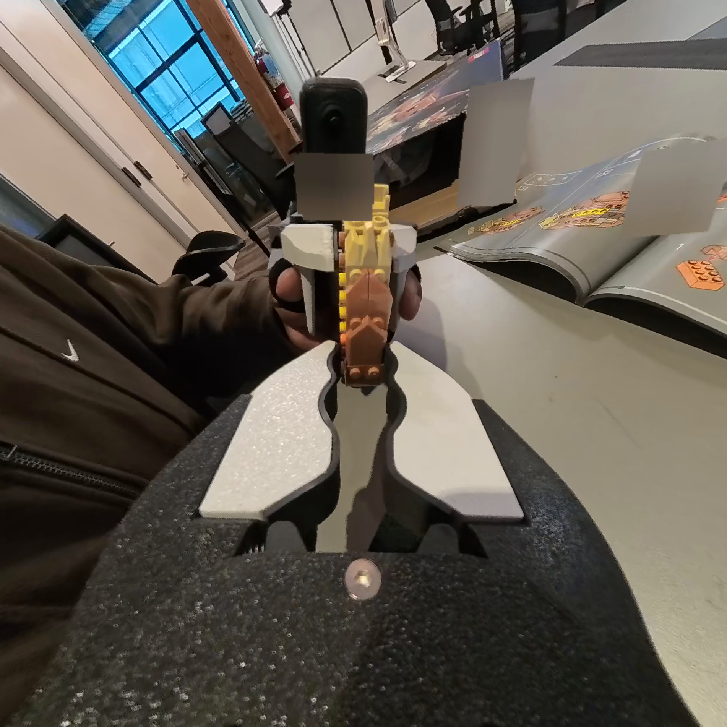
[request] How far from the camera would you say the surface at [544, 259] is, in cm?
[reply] Approximately 21.3 centimetres.
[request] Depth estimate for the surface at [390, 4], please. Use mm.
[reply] It's 2798 millimetres away.
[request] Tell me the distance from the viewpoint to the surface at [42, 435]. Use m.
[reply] Looks like 0.194 metres.
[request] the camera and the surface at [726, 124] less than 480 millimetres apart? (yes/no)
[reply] Yes.
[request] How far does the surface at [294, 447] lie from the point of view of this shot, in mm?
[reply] Estimated at 78 millimetres.
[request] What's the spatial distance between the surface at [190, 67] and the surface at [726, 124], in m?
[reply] About 5.896 metres.
